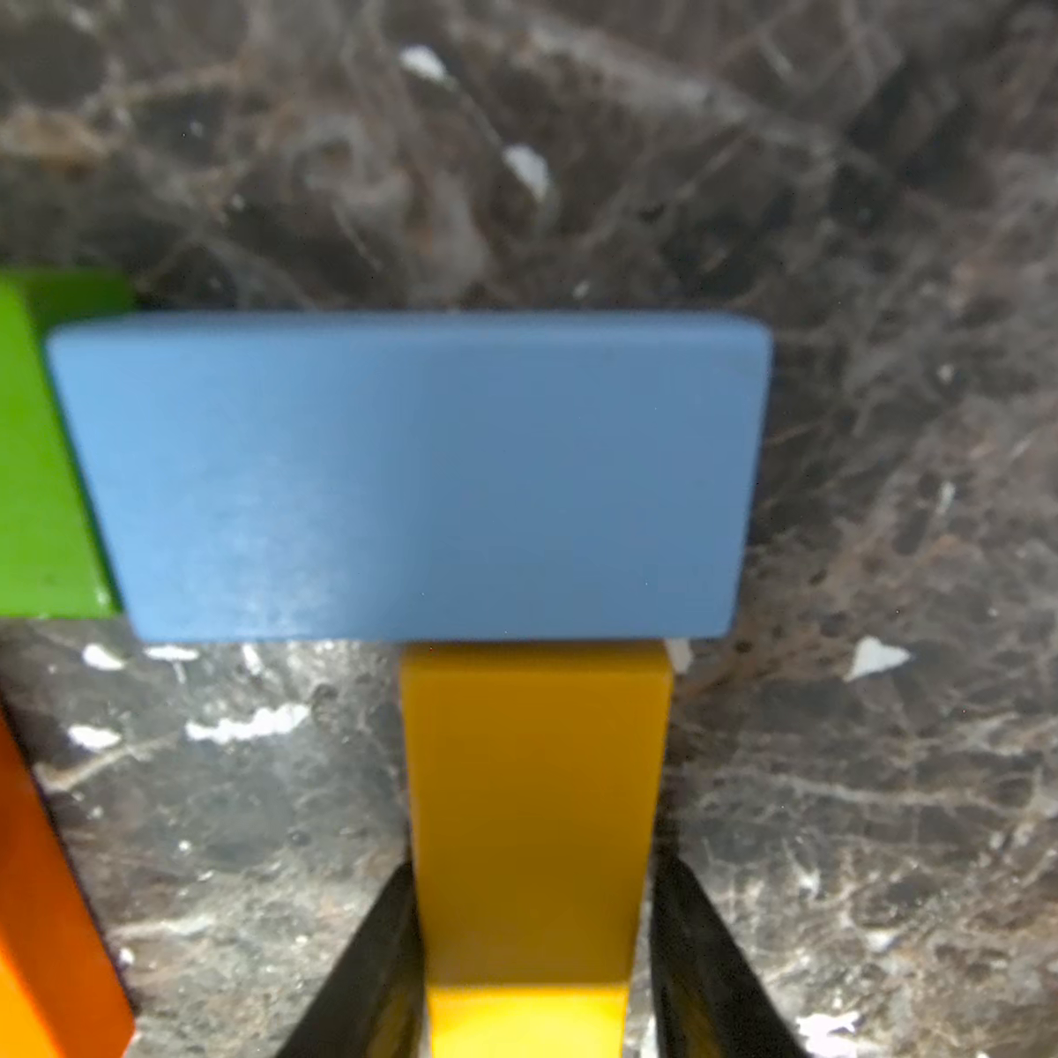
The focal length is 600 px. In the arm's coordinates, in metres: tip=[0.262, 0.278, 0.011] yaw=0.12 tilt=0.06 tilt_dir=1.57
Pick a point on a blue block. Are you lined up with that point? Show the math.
Blue block: pixel (420, 475)
Where the gripper would land: (540, 878)
Error right in the picture ~ -0.012 m
Error up in the picture ~ 0.068 m
Picture right, in the arm's axes = (cos(yaw), sin(yaw)) = (cos(0.12), sin(0.12)) = (0.993, 0.120)
Picture up, in the arm's axes = (-sin(yaw), cos(yaw)) = (-0.120, 0.993)
Move = error right * picture right + error up * picture up = -0.012 * (0.993, 0.120) + 0.068 * (-0.120, 0.993) = (-0.020, 0.066) m
New position = tip + move = (0.262, 0.278) + (-0.020, 0.066) = (0.242, 0.344) m
Distance to move = sqrt((-0.020)**2 + 0.066**2) = 0.069 m
Lined up (within 0.02 m)? 0.069 >= 0.02, so no
